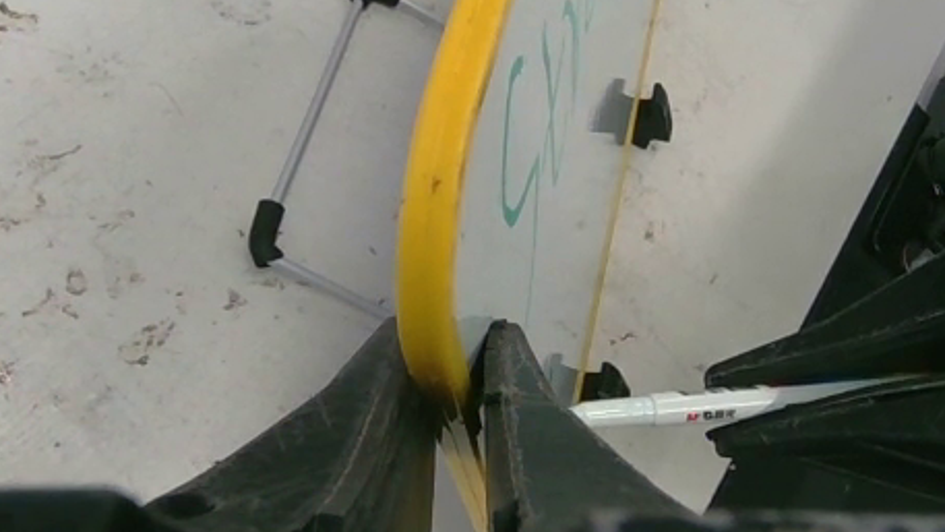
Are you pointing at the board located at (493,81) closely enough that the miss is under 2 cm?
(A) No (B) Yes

A

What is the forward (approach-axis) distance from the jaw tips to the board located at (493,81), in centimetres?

0.6 cm

